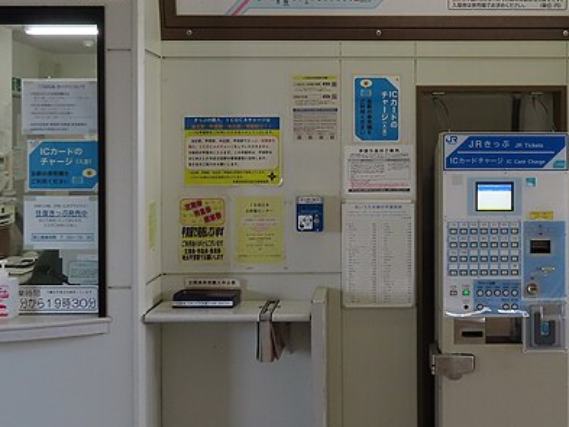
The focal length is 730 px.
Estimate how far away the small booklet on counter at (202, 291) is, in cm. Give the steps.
Edge pixels: (172, 294), (241, 294)
True size ≈ 29.6 cm
Size in the image = 241 - 172 = 69 px
Depth = focal length * true size / size in the image = 730 * 29.6 / 69 = 313.2 cm
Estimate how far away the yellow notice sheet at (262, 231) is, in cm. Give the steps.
Edge pixels: (259, 196), (259, 266)
True size ≈ 31.3 cm
Size in the image = 266 - 196 = 70 px
Depth = focal length * true size / size in the image = 730 * 31.3 / 70 = 326.4 cm
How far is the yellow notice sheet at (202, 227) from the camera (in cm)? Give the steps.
Edge pixels: (202, 197), (202, 264)
True size ≈ 29.7 cm
Size in the image = 264 - 197 = 67 px
Depth = focal length * true size / size in the image = 730 * 29.7 / 67 = 323.6 cm
